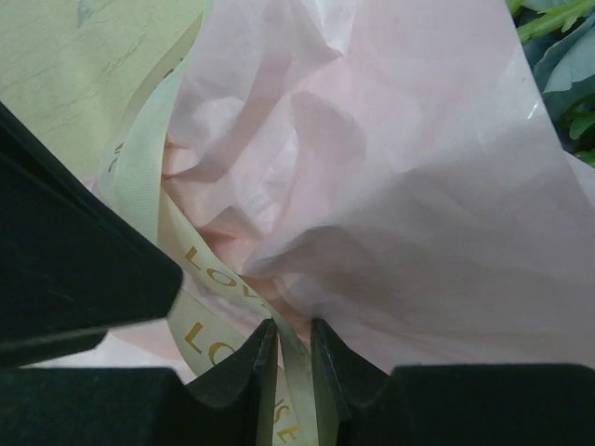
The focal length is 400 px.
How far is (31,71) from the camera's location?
29.9 centimetres

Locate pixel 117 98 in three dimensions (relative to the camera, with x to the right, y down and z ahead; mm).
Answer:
(-115, -79, 259)

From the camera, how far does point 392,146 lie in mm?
79

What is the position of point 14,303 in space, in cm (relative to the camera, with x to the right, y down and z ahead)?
(-5.0, 1.4, 7.0)

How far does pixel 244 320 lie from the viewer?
14.5cm

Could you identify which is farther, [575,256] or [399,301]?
[399,301]

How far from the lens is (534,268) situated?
8.5 cm

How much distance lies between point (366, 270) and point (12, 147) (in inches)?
3.19

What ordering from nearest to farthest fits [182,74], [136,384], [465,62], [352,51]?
[136,384]
[465,62]
[352,51]
[182,74]

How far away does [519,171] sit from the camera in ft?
0.225

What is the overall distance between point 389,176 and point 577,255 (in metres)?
0.041

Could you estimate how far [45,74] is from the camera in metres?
0.292

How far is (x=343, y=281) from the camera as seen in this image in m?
0.117

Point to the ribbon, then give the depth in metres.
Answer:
(137, 176), 0.135 metres

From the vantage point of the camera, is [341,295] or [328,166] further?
[341,295]

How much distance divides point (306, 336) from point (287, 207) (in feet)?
0.193

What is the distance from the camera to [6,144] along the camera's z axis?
0.074 m

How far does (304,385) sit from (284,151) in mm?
85
